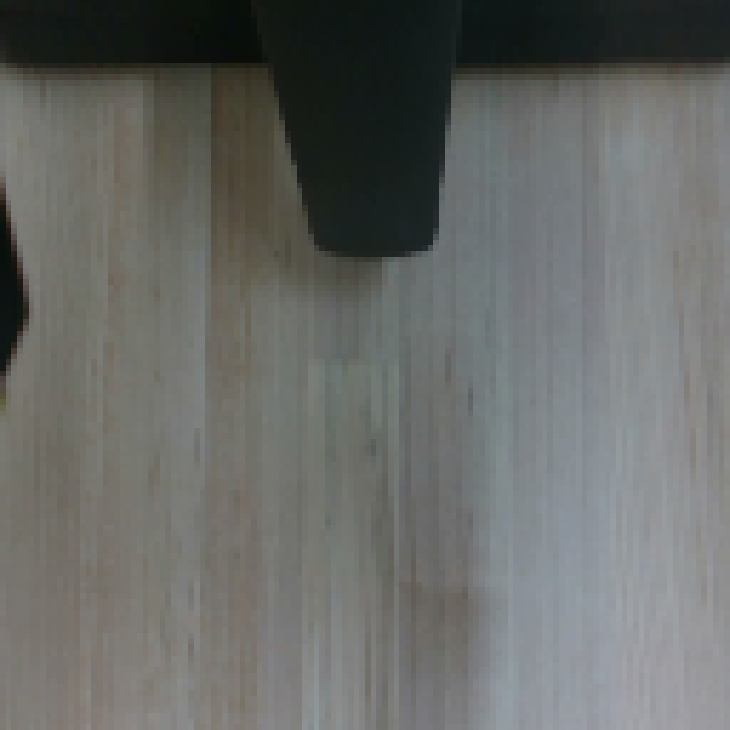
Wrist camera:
In this image, the depth of the point at x=521, y=59 is roughly 9.2in.
In this image, the depth of the point at x=327, y=481 is roughly 9.1in.
In this image, the depth of the point at x=139, y=373 is roughly 9.4in.
In this image, the depth of the point at x=305, y=179 is roughly 6.3in.
In this image, the depth of the point at x=202, y=692 is roughly 8.9in.
In this image, the depth of the point at x=134, y=242 is roughly 9.5in.
The point at x=322, y=681 appears at a camera distance of 8.8in.
The segment joining the point at x=139, y=373 and the point at x=521, y=59 has a length of 5.9in.
